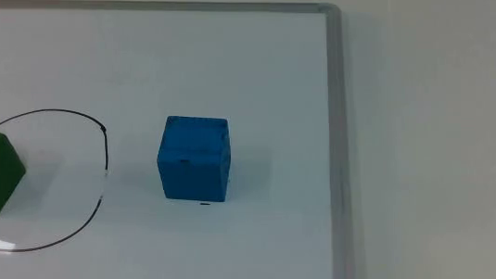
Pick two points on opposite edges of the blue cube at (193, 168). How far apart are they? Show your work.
True size ≈ 6.7 cm
Endpoints: (191, 200), (197, 117)
Apparent size = √((197 - 191)² + (200 - 117)²) = 83 px
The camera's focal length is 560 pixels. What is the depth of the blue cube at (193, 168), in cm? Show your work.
Distance from the camera = focal length · true size / apparent size = 560 · 6.7 / 83 = 45.2 cm
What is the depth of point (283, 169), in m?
0.48
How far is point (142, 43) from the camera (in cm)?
60.0
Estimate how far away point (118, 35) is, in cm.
61.0
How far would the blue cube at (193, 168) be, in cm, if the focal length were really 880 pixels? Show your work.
Distance from the camera = focal length · true size / apparent size = 880 · 6.7 / 83 = 71.0 cm
